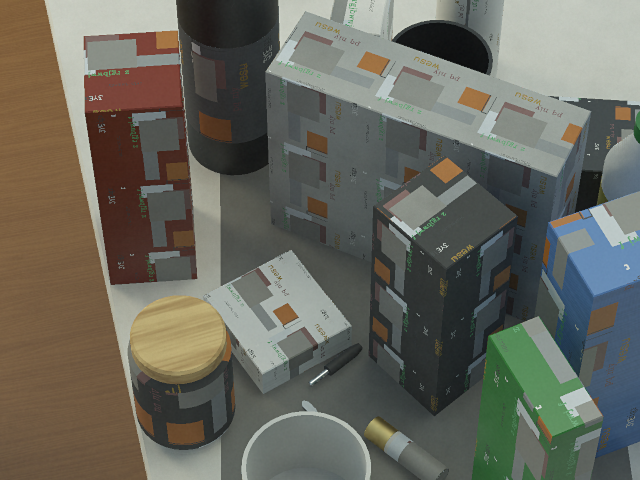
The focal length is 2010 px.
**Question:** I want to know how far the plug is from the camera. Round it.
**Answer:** about 5ft

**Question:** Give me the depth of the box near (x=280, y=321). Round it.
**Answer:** about 5ft

